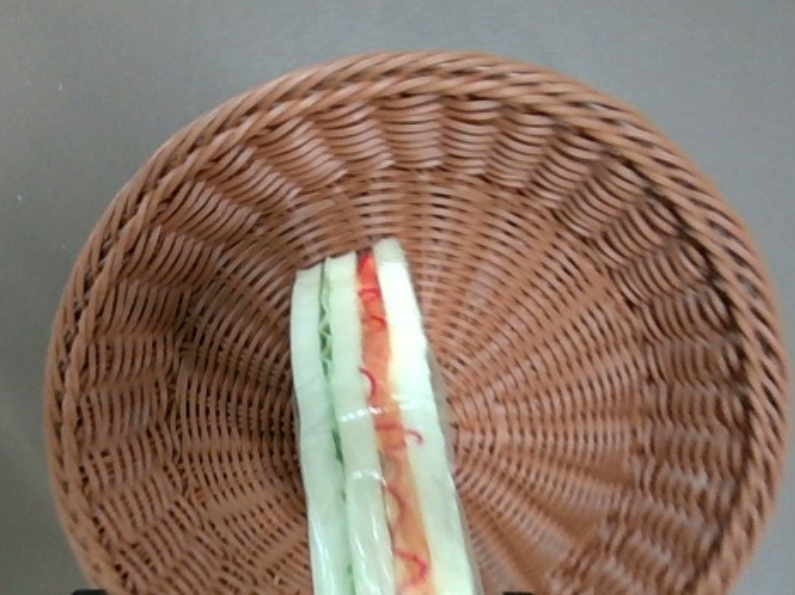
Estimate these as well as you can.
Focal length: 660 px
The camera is 30 cm above the tabletop.
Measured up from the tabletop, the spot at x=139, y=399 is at 2 cm.
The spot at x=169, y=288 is 2 cm above the tabletop.
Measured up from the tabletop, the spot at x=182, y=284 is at 2 cm.
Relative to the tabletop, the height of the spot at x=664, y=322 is 2 cm.
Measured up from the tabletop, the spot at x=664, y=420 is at 2 cm.
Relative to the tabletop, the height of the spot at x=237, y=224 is 2 cm.
